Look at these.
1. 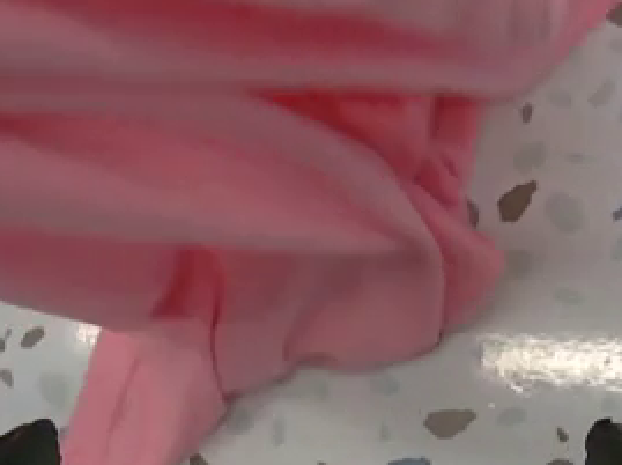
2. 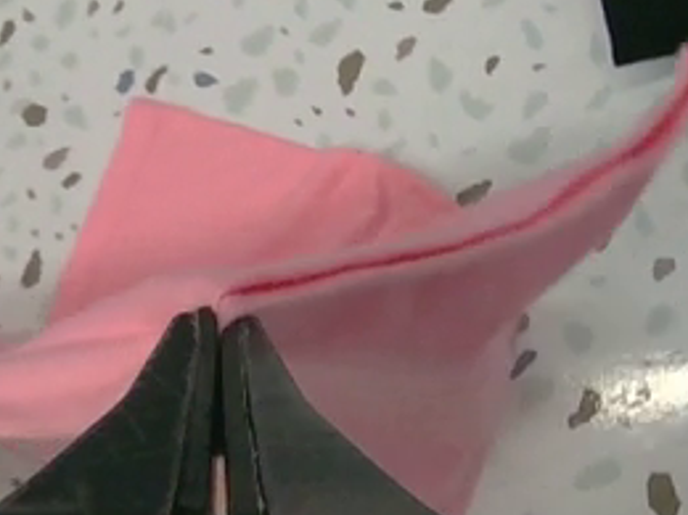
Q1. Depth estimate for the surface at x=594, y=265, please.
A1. 48.5 cm

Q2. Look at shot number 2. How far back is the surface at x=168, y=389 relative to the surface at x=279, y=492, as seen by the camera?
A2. 2.6 cm

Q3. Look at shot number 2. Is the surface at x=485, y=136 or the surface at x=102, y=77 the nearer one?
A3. the surface at x=485, y=136

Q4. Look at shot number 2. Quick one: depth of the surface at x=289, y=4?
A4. 58.1 cm

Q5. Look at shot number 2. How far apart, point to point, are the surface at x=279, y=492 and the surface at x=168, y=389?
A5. 2.9 cm

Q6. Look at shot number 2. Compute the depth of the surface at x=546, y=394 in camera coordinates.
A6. 48.3 cm

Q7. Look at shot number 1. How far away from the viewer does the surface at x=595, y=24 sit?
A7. 39.2 cm

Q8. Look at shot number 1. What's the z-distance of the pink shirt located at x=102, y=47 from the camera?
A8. 19.7 cm

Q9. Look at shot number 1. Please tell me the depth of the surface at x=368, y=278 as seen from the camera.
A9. 34.8 cm

